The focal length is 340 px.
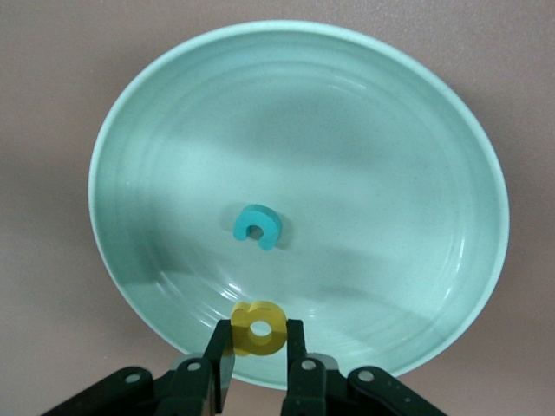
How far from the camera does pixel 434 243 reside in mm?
166

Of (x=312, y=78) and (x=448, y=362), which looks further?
(x=448, y=362)

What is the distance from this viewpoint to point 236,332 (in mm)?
147

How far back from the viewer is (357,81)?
14.2 cm

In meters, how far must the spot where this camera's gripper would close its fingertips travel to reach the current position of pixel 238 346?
0.018

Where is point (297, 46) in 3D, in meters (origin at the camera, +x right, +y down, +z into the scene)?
(0.007, -0.066, 0.134)

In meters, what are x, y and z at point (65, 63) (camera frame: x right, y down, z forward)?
(-0.105, -0.073, 0.163)

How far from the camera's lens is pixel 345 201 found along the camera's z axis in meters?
0.168

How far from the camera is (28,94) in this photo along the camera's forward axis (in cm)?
17.3

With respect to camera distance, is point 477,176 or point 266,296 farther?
point 266,296

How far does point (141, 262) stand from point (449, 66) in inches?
7.16

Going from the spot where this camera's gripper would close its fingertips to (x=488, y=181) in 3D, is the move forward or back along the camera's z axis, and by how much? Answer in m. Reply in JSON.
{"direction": "back", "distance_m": 0.028}

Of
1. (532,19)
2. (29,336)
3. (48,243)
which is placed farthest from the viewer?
(29,336)

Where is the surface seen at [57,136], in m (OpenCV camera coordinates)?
(-0.121, -0.041, 0.181)

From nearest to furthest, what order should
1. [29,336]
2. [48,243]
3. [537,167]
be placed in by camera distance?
[537,167], [48,243], [29,336]

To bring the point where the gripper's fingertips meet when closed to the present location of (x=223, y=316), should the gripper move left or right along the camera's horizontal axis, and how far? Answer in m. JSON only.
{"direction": "left", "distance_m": 0.025}

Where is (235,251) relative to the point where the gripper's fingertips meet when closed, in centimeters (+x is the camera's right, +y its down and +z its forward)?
(-1.5, -4.0, 2.6)

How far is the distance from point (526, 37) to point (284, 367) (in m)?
0.205

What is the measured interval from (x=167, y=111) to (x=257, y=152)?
0.150 ft

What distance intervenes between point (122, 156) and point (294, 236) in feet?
0.310

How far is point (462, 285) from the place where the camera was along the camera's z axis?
0.531 ft

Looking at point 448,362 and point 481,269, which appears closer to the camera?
point 481,269

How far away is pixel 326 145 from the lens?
15.8cm

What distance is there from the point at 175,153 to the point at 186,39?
0.053 meters

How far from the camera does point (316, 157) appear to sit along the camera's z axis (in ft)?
0.528

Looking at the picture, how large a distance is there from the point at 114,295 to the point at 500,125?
0.804 ft

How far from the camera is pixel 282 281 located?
0.194m
